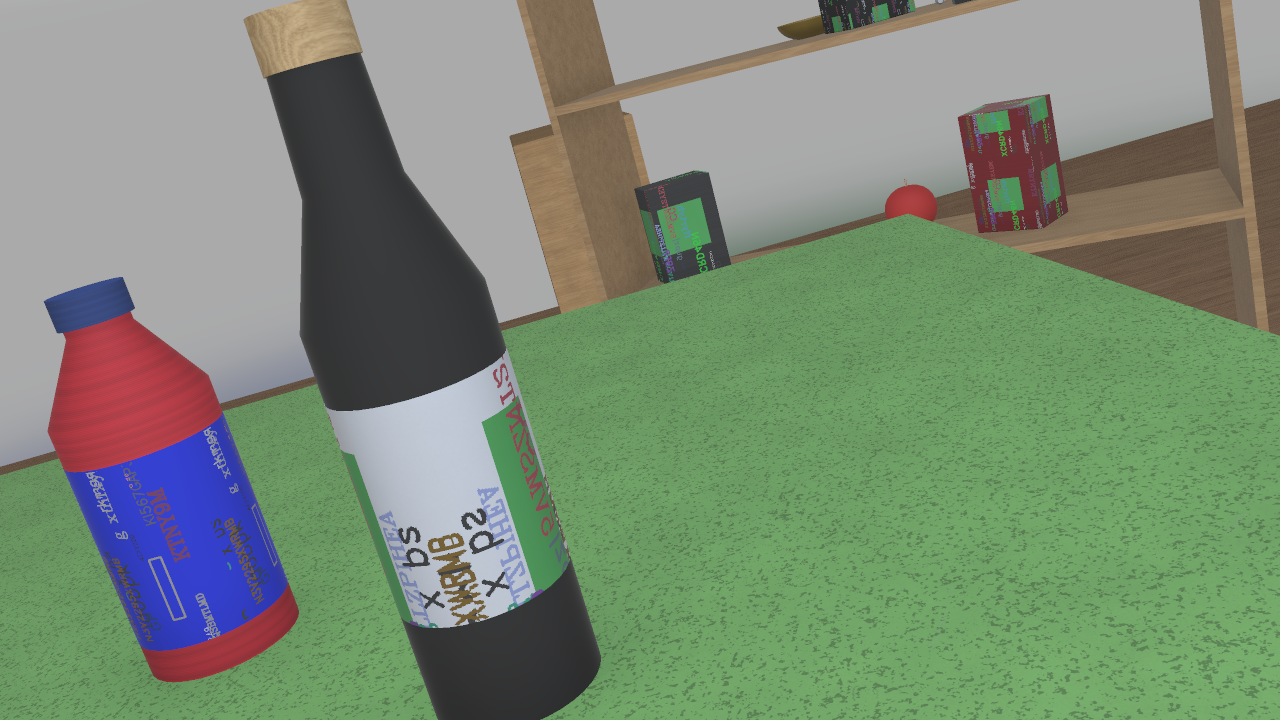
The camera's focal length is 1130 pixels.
Question: What's the length of the vector from the point at x=1032, y=473 to the bottle @ x=422, y=395? Reply in plain English.
Answer: A straight line from the point at x=1032, y=473 to the bottle @ x=422, y=395 would be 24.4 cm long.

Question: Taking 70 cm as the threshold, is the bottle @ x=422, y=395 beyond it from the camera? (yes/no)
Answer: No.

Question: what is distance of the point at x=1220, y=501 to the camera
Reply in plain English.
Answer: Seen from the camera, the point at x=1220, y=501 lies at a depth of 38.5 cm.

